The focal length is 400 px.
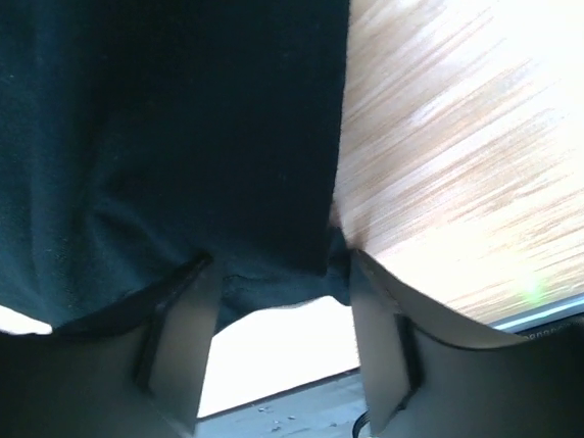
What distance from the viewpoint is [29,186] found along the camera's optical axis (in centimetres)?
11.8

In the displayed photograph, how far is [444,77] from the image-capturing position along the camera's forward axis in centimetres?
9.3

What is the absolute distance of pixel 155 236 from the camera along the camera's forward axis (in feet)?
0.426

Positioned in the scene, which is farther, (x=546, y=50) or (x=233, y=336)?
(x=233, y=336)

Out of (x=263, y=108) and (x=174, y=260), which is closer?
(x=263, y=108)

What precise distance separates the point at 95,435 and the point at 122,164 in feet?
0.232

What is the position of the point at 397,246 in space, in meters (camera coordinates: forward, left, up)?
(0.144, -0.038, -0.010)

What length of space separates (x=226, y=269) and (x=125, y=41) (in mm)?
84

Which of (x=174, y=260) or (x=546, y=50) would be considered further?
(x=174, y=260)

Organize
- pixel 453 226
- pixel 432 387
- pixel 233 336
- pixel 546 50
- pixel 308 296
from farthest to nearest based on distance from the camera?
pixel 233 336, pixel 308 296, pixel 453 226, pixel 546 50, pixel 432 387

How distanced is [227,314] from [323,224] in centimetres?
7.3

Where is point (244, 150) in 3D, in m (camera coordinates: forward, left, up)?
(0.107, 0.013, 0.018)

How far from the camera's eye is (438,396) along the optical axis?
62 mm

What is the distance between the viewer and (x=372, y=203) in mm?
127

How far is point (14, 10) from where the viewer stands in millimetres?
81

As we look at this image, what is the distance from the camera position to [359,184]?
0.121 m

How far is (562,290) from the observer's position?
0.163 meters

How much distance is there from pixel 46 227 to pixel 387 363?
109 mm

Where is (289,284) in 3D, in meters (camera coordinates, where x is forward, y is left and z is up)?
(0.152, 0.001, -0.025)

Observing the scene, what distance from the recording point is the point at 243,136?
0.340 feet

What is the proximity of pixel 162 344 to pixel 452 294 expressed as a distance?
0.412ft

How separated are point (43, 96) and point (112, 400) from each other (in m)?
0.073

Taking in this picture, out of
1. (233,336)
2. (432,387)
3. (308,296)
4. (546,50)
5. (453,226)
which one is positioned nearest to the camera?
(432,387)
